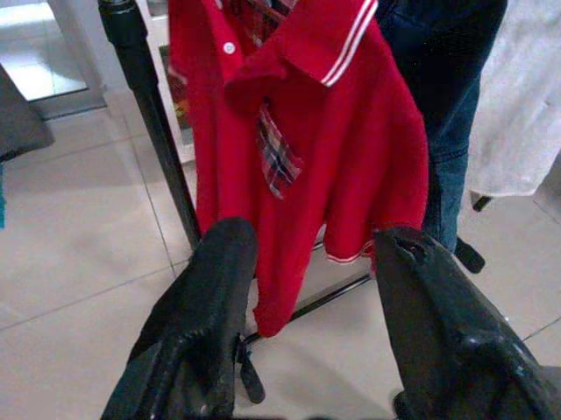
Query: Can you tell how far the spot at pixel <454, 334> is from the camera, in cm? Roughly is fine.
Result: Close to 6 cm.
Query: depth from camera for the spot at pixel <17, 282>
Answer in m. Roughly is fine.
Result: The depth is 0.84 m.
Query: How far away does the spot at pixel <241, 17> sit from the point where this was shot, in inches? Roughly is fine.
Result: 13 in.
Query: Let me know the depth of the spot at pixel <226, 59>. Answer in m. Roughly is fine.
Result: 0.34 m, roughly.
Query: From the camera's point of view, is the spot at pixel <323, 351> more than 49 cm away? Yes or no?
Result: yes
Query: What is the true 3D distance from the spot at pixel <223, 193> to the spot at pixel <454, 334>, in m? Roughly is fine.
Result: Somewhere around 0.44 m.
